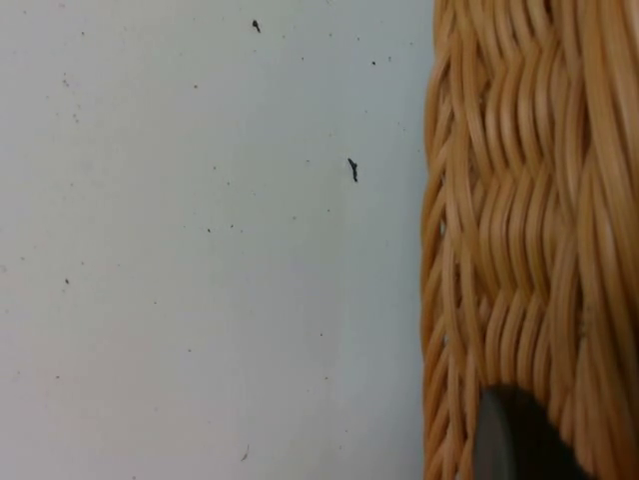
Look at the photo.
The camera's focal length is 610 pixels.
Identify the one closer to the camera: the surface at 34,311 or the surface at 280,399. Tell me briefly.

The surface at 34,311 is closer.

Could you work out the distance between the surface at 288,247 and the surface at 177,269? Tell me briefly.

44 millimeters or so.

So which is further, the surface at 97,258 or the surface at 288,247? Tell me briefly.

That would be the surface at 288,247.

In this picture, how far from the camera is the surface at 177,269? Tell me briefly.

About 209 millimeters from the camera.

